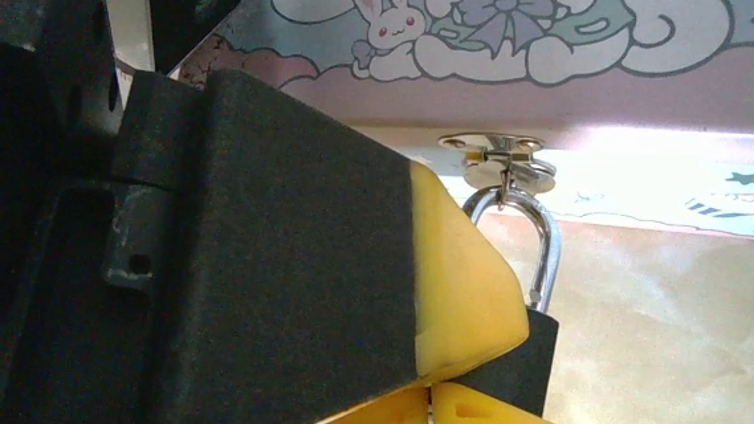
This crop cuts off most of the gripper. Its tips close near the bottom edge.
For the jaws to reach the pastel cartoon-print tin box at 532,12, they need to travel 21 mm to the right, 64 mm up and 40 mm forward.
